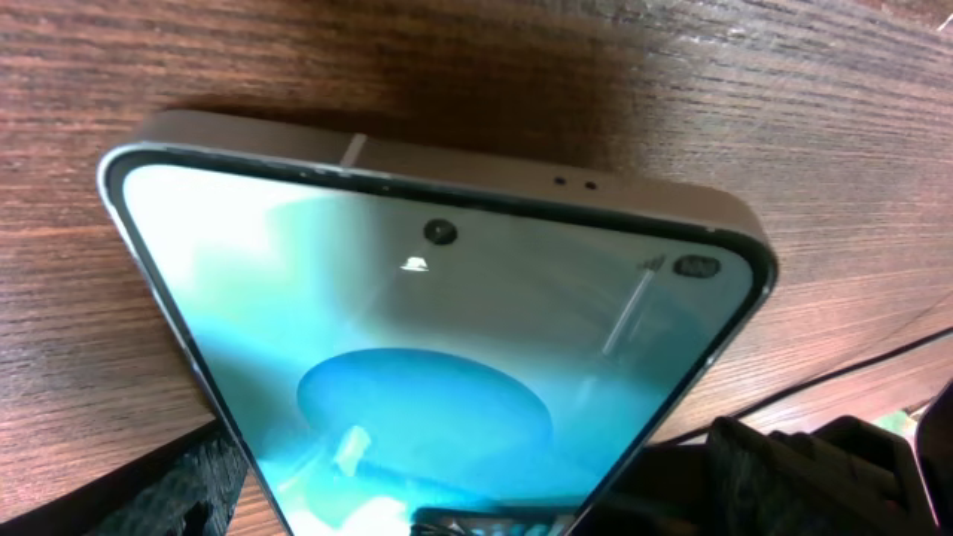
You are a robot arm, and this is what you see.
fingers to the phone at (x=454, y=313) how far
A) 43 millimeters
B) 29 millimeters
A
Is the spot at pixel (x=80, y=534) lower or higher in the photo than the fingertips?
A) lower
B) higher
A
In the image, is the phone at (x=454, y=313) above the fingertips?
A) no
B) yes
B
